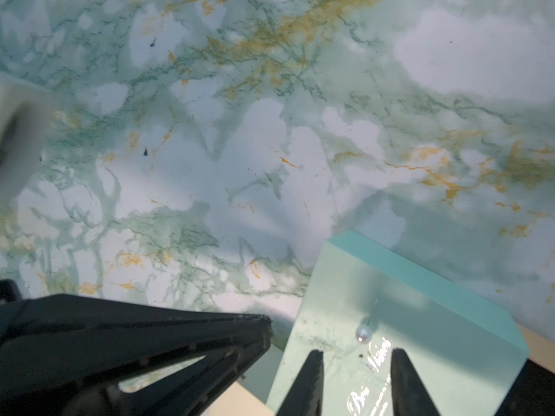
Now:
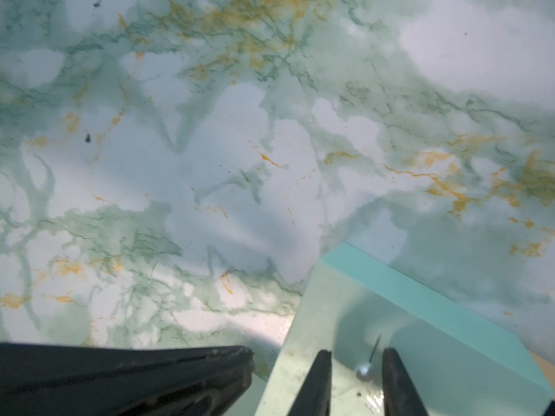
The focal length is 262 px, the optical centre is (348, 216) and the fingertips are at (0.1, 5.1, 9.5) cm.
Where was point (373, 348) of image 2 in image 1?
[372, 316]
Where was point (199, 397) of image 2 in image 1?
[228, 351]
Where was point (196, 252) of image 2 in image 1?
[230, 243]
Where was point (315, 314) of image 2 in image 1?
[324, 288]
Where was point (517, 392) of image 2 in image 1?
[498, 353]
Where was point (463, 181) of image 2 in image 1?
[454, 171]
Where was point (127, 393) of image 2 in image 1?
[174, 337]
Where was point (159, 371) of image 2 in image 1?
[197, 325]
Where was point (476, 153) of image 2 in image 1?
[465, 146]
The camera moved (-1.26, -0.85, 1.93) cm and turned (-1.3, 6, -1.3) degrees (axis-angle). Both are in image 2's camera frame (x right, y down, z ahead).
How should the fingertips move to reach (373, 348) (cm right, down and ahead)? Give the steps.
In image 1: (372, 316)
Lens distortion: small
With the camera's turn undone = (372, 316) rotated by (1.3, -6, 1.3) degrees = (342, 309)
Shift in y = 309 - 348 = -39 px
Pixels from centre = 309 - 216 = 93 px
Depth = (focal length * move down - pixels from centre * move ahead) / shift = (262 * (-0.85) - 93 * 1.93) / (-39) = (-222.7 - 179.49) / (-39) = -402.19 / (-39) = 10.3 cm
Right of the camera ≈ 0.9 cm
Down from the camera ≈ 4.9 cm
Offset = (right, down, depth) - fingertips = (0.9, 4.9, 10.3) - (0.1, 5.1, 9.5) = (0.8, -0.2, 0.8) cm
Between the fingers? maybe
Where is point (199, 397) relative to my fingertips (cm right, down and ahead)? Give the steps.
In image 1: (228, 351)
Lens distortion: small
With the camera's turn undone = (228, 351) rotated by (1.3, -6, 1.3) degrees = (191, 348)
Shift in y = 348 - 397 = -49 px
Pixels from centre = 348 - 216 = 132 px
Depth = (focal length * move down - pixels from centre * move ahead) / shift = (262 * (-0.85) - 132 * 1.93) / (-49) = (-222.7 - 254.76) / (-49) = -477.46 / (-49) = 9.7 cm
Right of the camera ≈ -5.6 cm
Down from the camera ≈ 6.3 cm
Offset = (right, down, depth) - fingertips = (-5.6, 6.3, 9.7) - (0.1, 5.1, 9.5) = (-5.7, 1.2, 0.2) cm
Between the fingers? no
